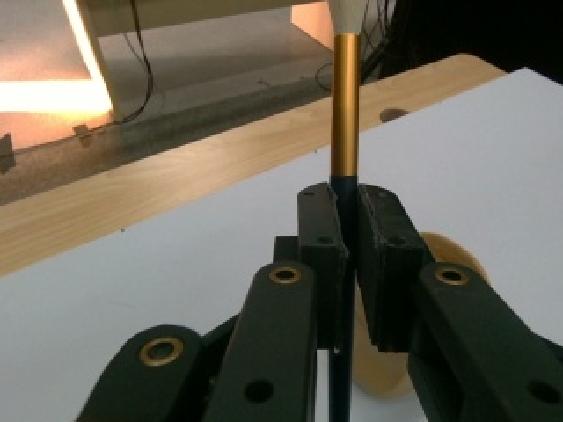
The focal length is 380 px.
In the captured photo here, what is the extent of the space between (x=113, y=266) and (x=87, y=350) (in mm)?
66

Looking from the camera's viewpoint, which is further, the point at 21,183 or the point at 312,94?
the point at 312,94

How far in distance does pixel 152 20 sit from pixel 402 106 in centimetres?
115.2

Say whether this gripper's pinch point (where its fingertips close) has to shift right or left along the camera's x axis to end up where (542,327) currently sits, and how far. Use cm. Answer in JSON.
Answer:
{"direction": "right", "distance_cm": 18.1}

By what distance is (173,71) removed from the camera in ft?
5.987

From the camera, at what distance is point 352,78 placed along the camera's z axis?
0.085 m

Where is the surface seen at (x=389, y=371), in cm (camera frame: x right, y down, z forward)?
(6.1, 9.0, 21.0)

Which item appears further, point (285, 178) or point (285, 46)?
point (285, 46)

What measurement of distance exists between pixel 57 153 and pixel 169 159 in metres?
1.247

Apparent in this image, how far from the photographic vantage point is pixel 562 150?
0.416 m

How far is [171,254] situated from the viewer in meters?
0.310

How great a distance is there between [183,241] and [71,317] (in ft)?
0.308

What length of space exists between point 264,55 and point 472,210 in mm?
1798

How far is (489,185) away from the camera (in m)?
0.376

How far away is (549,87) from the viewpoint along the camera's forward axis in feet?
1.665

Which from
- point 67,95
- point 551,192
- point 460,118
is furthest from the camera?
point 67,95

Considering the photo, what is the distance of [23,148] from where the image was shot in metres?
1.456

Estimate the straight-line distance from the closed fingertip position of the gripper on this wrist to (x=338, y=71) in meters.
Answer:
0.048

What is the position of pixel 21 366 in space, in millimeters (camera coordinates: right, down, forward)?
(-164, 99, 251)

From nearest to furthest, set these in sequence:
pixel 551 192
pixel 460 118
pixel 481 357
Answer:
1. pixel 481 357
2. pixel 551 192
3. pixel 460 118

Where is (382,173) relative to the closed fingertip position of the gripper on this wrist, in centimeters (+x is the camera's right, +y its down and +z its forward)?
(8.6, -4.6, 27.0)

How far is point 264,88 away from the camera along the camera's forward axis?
1.746 m

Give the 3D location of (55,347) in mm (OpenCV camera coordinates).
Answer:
(-148, 90, 259)

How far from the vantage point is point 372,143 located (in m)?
0.415

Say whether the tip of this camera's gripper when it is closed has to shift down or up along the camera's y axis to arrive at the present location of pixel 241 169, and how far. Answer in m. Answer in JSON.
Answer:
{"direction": "up", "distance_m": 0.051}

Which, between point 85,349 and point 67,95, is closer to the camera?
point 85,349

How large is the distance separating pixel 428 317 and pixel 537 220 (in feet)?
1.162
